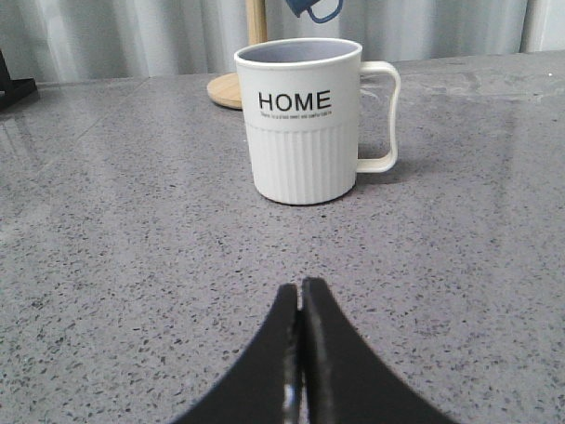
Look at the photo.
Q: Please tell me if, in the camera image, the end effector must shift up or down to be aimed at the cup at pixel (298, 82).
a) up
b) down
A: a
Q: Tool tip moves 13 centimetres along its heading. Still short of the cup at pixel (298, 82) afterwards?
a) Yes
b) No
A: a
